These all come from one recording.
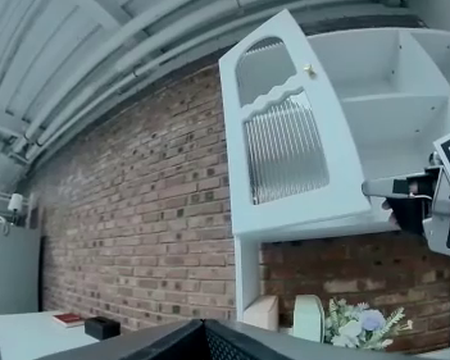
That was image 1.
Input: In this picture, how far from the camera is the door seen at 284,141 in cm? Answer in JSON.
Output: {"value_cm": 50.9}
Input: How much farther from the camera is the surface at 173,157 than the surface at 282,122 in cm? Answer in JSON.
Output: {"value_cm": 53.6}
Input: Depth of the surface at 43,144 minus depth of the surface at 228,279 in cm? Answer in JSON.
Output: {"value_cm": 98.0}
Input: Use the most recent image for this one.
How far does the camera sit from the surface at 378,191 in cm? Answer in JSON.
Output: {"value_cm": 26.1}
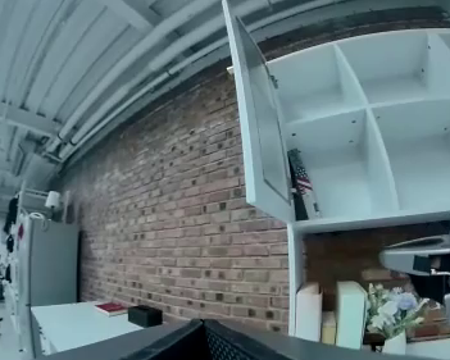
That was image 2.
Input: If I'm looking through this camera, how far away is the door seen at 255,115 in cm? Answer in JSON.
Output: {"value_cm": 38.9}
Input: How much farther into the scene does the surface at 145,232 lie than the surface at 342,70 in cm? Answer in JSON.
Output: {"value_cm": 58.7}
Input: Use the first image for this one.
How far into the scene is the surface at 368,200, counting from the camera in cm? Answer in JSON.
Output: {"value_cm": 29.8}
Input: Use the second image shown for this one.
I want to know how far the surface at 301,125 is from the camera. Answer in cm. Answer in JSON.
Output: {"value_cm": 62.2}
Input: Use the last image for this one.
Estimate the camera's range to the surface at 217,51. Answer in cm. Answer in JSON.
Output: {"value_cm": 139.8}
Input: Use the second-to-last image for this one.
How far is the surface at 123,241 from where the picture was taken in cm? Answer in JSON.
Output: {"value_cm": 99.8}
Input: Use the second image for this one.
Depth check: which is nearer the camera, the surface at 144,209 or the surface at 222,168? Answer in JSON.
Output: {"value": "surface at 222,168"}
